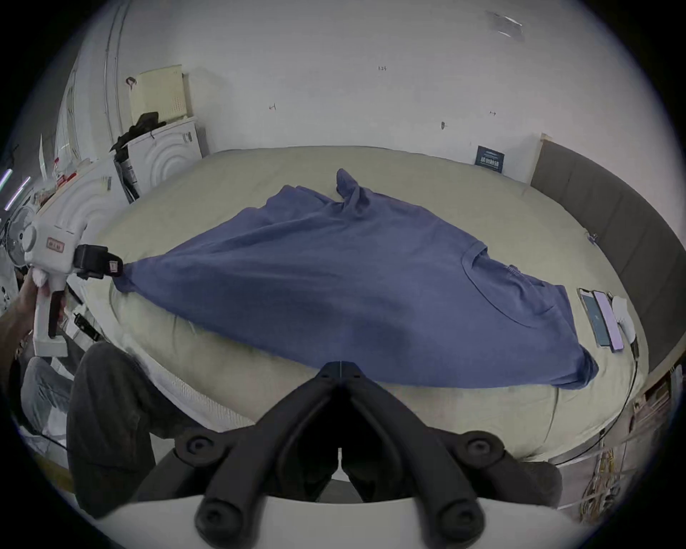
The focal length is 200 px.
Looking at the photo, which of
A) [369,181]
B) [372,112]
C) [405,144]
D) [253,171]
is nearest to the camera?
[369,181]

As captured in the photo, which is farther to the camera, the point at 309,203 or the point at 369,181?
the point at 369,181

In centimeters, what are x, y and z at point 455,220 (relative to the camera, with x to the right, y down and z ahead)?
(23.2, -11.3, 36.9)

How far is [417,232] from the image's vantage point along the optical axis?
0.310m

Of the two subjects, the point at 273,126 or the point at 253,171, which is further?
the point at 273,126

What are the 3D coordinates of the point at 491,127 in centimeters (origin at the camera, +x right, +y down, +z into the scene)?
(79.2, -78.6, 69.5)

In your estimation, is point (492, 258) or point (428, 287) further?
point (492, 258)

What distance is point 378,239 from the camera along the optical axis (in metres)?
0.299

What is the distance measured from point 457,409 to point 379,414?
156mm

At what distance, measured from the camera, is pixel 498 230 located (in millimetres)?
355

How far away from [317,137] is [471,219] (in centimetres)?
100.9

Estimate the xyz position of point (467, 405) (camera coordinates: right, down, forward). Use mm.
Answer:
(125, 131, 151)

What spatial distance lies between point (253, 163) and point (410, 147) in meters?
0.797

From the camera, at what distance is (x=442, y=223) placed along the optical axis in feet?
1.080

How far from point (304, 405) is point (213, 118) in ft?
5.650

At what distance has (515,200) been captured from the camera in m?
0.497

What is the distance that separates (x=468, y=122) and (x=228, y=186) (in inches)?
45.39

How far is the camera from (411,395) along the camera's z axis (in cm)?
16.8

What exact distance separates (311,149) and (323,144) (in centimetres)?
25.4

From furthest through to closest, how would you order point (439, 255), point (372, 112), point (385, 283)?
point (372, 112) > point (439, 255) > point (385, 283)

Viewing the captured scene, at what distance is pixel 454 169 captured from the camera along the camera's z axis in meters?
0.679

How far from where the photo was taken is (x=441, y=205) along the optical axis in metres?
0.413

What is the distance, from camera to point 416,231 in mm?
311
